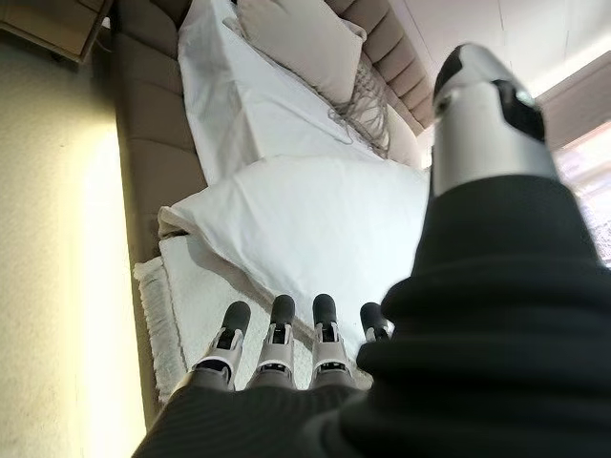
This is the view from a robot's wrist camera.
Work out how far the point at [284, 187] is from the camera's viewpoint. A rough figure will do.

587 millimeters

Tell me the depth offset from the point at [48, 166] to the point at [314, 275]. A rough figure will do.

-231 millimeters

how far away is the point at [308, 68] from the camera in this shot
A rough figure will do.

1174 millimeters

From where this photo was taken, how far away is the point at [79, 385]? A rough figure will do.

591 millimeters

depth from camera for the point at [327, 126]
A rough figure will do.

1147 millimeters

